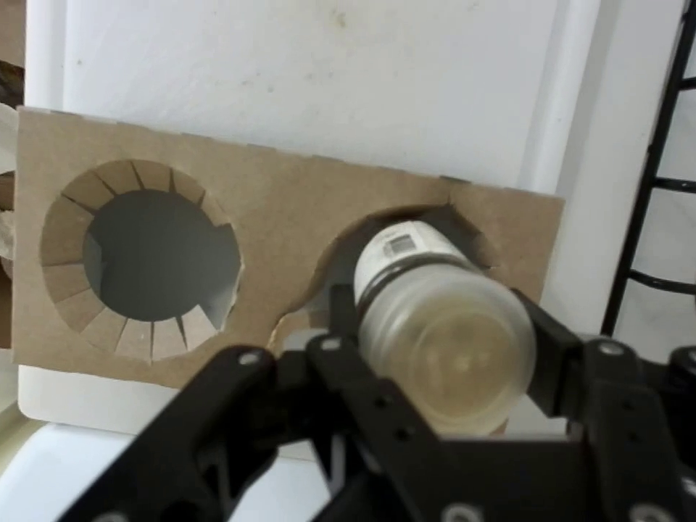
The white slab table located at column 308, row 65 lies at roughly 27 centimeters from the camera.
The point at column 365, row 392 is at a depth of 10 centimeters.
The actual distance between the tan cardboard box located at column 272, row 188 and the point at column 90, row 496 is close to 14 centimeters.
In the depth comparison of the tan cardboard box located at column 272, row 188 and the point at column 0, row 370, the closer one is the tan cardboard box located at column 272, row 188.
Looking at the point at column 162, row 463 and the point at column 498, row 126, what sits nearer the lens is the point at column 162, row 463.
